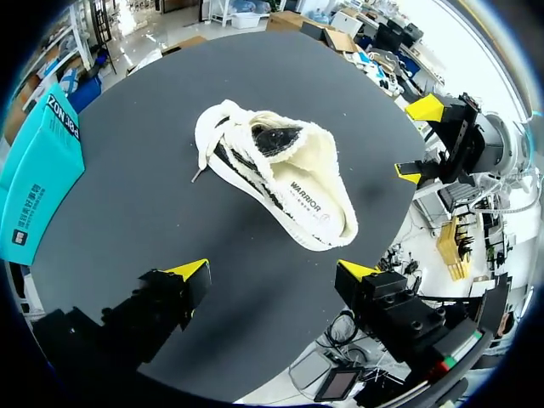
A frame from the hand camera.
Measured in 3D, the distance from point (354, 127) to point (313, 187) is 20.6 cm.
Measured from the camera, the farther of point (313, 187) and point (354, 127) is point (354, 127).
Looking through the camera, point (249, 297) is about 20.3 cm away.
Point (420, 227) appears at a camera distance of 131.7 cm.
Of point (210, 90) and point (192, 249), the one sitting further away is point (210, 90).
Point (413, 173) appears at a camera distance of 18.1 cm.
